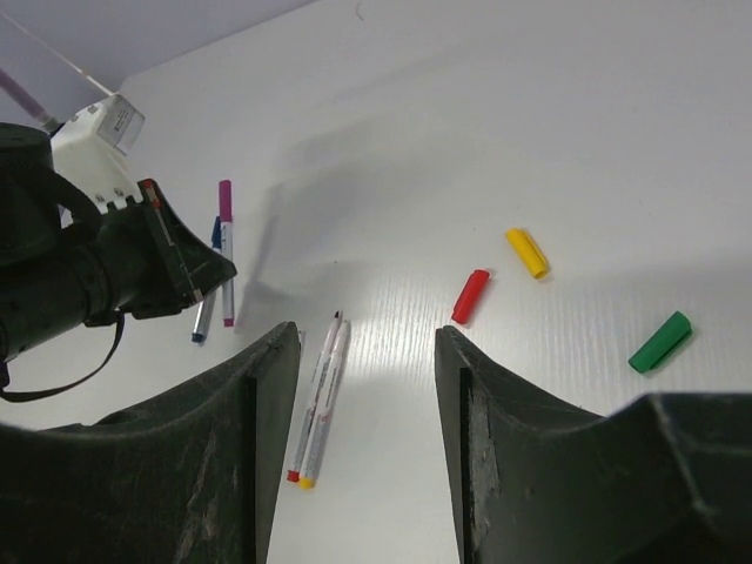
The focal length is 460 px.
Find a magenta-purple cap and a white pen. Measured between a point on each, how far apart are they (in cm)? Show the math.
Magenta-purple cap: pixel (223, 208), depth: about 47.5 cm
White pen: pixel (314, 451), depth: about 34.2 cm
Gap across the image: about 23.1 cm
Depth gap = 47.5 - 34.2 = 13.3 cm
Distance = sqrt(gap across the image^2 + depth gap^2) = sqrt(23.1^2 + 13.3^2) = 26.7 cm
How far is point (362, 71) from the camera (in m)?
0.508
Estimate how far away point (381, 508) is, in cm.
31.0
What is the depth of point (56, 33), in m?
0.712
